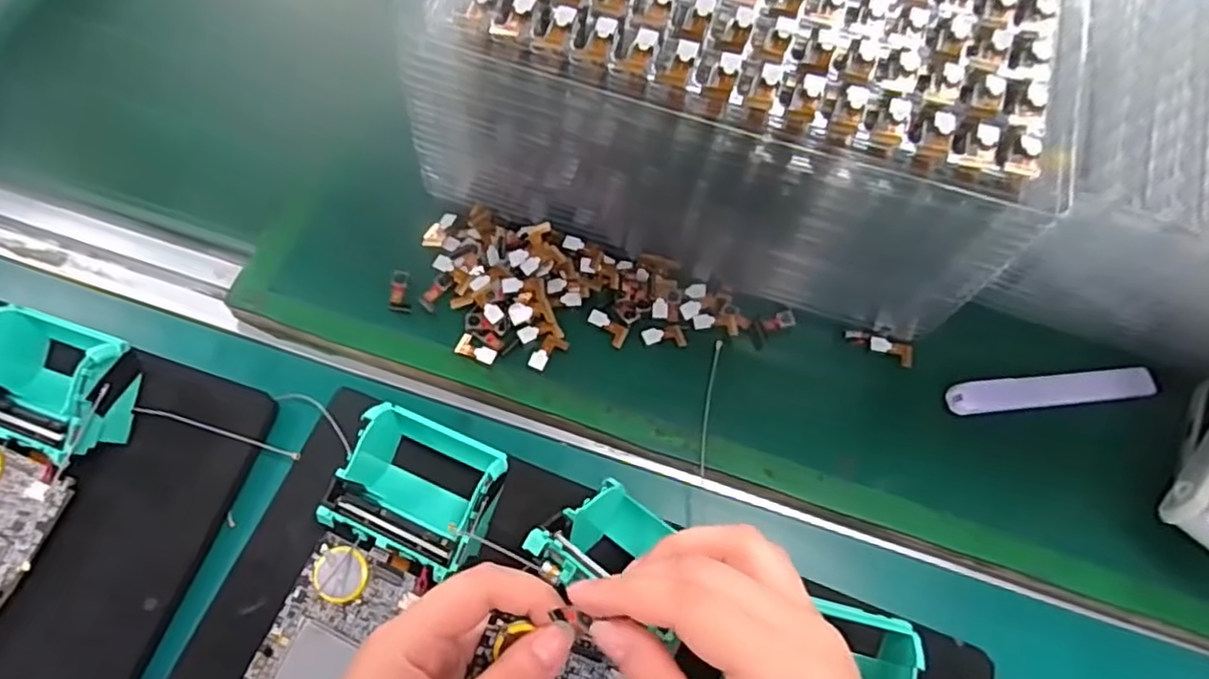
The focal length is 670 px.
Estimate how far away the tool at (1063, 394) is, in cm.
34.8
